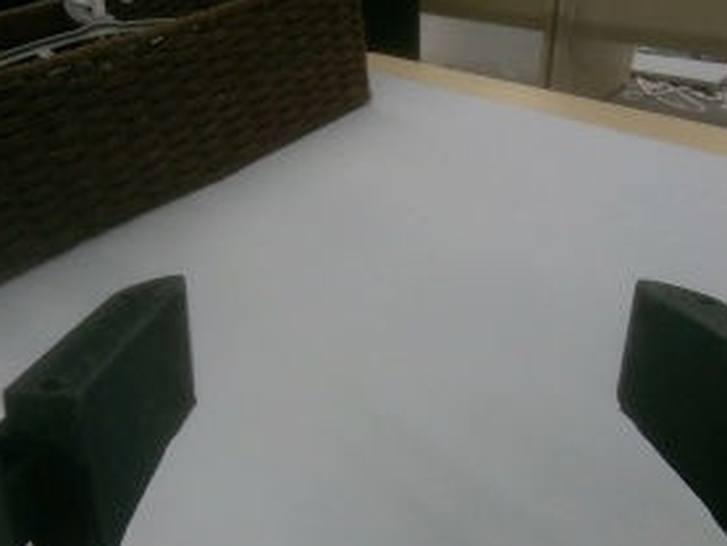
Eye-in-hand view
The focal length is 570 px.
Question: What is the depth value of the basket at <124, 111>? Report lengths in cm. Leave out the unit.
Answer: 38.0

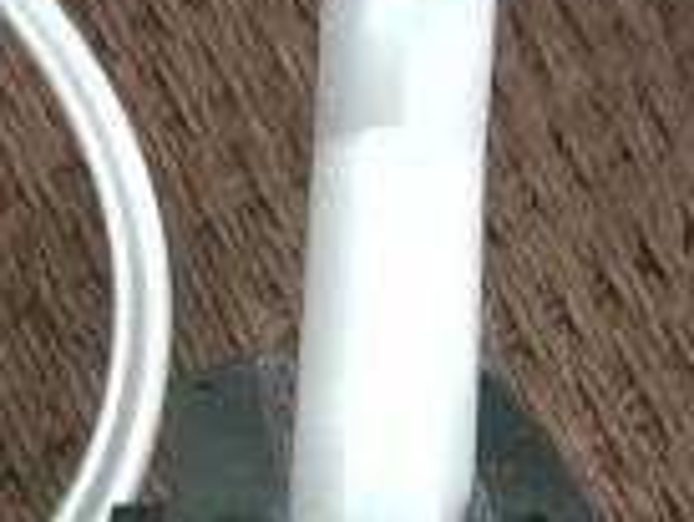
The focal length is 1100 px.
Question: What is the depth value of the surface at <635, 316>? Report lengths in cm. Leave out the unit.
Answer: 22.9

